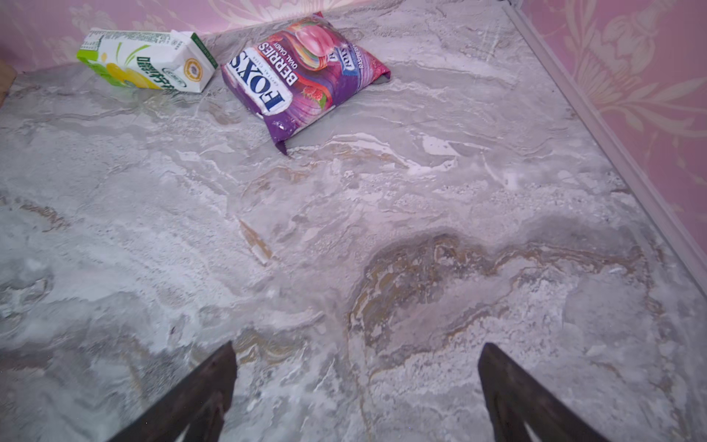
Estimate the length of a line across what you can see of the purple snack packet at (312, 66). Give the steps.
Real size ~ 12.4 cm
Edges: (251, 111), (348, 41)
Size in pixels = sqrt((348 - 251)**2 + (111 - 41)**2) = 120 px
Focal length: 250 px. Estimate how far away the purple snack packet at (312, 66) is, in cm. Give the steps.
Distance from the camera = focal length * real size / size in pixels = 250 * 12.4 / 120 = 25.8 cm
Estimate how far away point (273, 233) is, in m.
0.219
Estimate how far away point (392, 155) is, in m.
0.241
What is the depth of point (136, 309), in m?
0.203
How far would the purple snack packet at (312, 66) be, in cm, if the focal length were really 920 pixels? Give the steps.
Distance from the camera = focal length * real size / size in pixels = 920 * 12.4 / 120 = 95.1 cm
